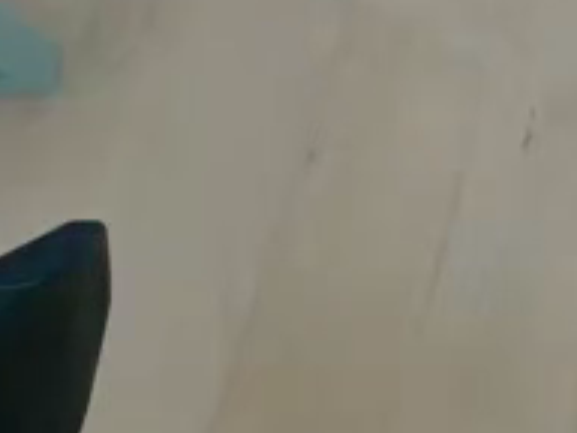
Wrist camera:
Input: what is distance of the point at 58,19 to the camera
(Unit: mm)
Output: 299 millimetres
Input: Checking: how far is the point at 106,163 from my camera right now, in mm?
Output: 293 millimetres
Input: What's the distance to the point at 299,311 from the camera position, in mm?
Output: 282 millimetres
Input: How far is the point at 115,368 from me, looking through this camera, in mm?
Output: 287 millimetres
